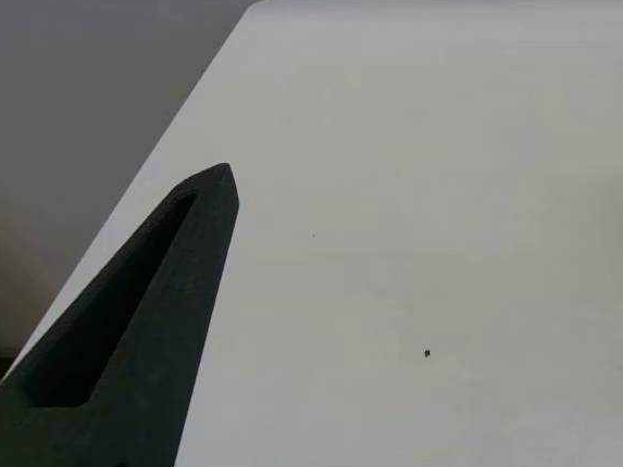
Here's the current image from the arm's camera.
lens-to-point <509, 95> distance (cm) = 54
farther item, point <574, 439> vs point <469, 32> = point <469, 32>
point-to-point distance point <51, 402>–point <556, 406> (cm) = 29
which farther point <556, 406> or point <23, 215> = point <23, 215>
camera range to point <406, 123> (cm) = 53
point <51, 402> distance to camera (cm) = 9
spatial distance point <574, 439> to point <23, 215> (cm) = 90
point <406, 123> ↔ point <509, 95> distance (cm) = 9
